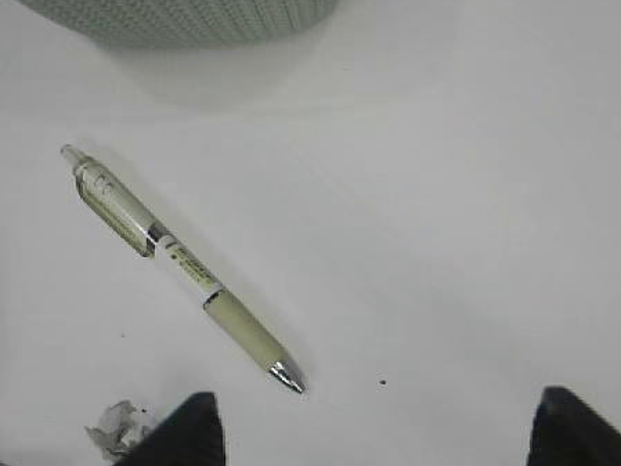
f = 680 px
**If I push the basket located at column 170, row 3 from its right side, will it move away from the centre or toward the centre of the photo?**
Away from the centre

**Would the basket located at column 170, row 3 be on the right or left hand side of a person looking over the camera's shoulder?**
Left

